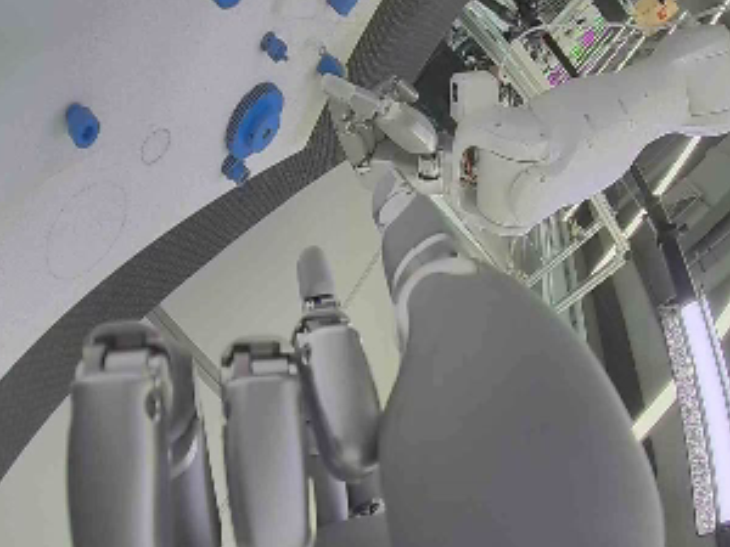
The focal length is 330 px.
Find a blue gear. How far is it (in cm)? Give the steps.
Location: (254, 125)
Endpoints: (233, 154), (277, 88)
Apparent size = √((277 - 233)² + (154 - 88)²) = 79 px
True size ≈ 6.1 cm
Distance = focal length × true size / apparent size = 330 × 6.1 / 79 = 25.5 cm
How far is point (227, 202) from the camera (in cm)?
34.0
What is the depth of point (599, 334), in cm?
272.9
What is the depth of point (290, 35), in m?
0.223
